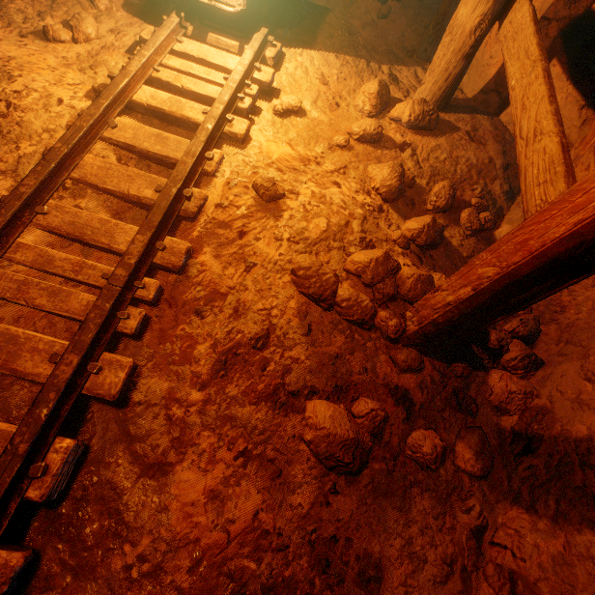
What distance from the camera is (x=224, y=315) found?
1.87 metres

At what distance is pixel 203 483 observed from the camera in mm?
1539

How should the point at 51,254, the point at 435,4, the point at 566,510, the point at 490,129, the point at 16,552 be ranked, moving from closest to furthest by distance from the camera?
the point at 16,552
the point at 566,510
the point at 51,254
the point at 490,129
the point at 435,4

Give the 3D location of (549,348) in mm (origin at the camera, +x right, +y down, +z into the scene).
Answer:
(1715, 346, 2084)

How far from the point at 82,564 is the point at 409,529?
152 centimetres

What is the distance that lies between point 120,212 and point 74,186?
30 centimetres

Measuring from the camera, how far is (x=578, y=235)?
3.16 ft

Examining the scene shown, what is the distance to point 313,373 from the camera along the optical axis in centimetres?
176

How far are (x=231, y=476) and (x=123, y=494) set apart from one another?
0.51m

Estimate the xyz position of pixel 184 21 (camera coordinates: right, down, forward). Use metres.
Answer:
(-1.04, -2.55, 2.86)

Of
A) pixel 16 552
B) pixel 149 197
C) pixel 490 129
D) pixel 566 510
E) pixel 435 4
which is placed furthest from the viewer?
pixel 435 4

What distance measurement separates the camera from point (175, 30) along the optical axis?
9.03ft

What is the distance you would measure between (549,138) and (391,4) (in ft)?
13.0

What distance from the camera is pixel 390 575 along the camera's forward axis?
147 cm

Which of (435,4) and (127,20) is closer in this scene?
(127,20)

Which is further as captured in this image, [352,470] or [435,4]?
[435,4]

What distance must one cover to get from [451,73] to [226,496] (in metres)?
3.71

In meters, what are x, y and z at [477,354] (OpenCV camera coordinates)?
(1.24, 0.39, 2.11)

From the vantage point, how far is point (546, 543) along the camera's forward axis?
1.34 metres

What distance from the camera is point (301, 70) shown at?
3106 millimetres

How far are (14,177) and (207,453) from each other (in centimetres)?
199

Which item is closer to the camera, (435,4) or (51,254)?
(51,254)

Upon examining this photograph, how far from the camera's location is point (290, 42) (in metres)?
3.17
